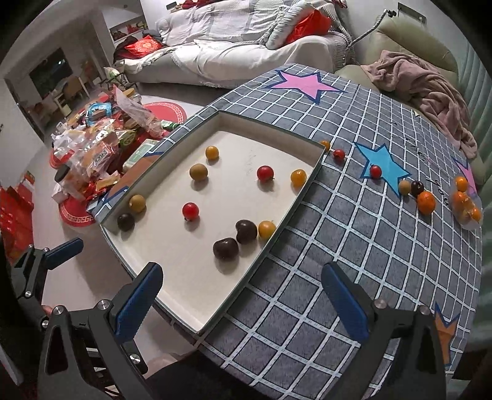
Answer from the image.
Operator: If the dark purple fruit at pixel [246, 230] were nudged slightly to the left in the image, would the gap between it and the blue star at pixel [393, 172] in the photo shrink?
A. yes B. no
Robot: B. no
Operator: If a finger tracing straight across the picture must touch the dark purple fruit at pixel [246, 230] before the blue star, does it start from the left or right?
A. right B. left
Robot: B. left
